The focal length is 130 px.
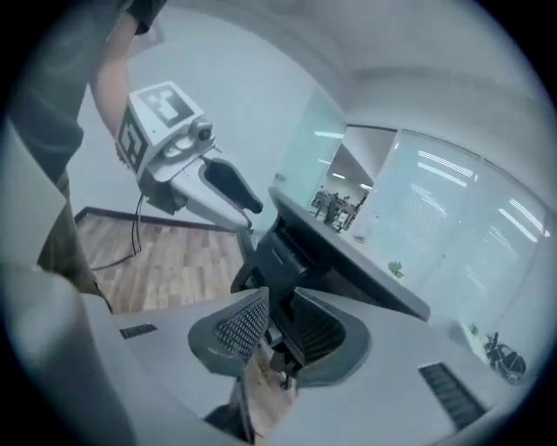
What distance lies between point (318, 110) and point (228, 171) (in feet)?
6.949

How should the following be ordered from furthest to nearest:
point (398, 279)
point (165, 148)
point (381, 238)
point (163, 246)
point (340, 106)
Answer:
point (340, 106), point (381, 238), point (163, 246), point (398, 279), point (165, 148)

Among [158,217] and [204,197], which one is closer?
[204,197]

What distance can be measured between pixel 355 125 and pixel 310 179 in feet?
4.014

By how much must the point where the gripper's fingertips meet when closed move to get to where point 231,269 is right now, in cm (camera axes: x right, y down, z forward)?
(-52.0, 44.7, 120.9)

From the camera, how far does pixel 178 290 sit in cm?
85.0

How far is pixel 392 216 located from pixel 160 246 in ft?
8.714

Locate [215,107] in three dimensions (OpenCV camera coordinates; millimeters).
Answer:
(-698, -1241, 1058)

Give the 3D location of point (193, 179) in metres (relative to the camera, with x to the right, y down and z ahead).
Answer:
(-0.093, -0.047, 0.122)

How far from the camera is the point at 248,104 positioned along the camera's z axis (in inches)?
46.10

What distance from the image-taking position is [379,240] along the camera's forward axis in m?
1.380

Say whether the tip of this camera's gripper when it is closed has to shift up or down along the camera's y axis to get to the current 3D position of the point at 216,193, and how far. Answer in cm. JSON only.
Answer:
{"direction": "up", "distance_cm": 8.4}

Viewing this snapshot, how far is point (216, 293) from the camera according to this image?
1.003 metres

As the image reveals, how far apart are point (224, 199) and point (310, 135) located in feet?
6.727

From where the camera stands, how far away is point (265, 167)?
67.12 inches

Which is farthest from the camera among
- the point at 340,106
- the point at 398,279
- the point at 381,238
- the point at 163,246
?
the point at 340,106

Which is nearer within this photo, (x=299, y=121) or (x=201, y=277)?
(x=201, y=277)

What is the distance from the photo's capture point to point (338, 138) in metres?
1.905

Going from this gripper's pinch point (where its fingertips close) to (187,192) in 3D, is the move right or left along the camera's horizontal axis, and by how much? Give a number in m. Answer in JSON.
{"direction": "left", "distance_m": 0.087}

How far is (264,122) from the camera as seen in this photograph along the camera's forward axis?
1362mm

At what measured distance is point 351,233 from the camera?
1.702m

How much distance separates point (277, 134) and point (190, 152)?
5.739 feet

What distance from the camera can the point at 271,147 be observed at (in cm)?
158.3

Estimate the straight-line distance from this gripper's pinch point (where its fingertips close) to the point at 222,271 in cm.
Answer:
135.6

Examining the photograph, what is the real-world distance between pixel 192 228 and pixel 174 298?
1.059 meters

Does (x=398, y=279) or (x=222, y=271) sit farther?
(x=222, y=271)

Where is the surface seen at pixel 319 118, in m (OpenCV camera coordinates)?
(0.574, -1.514, 1.578)
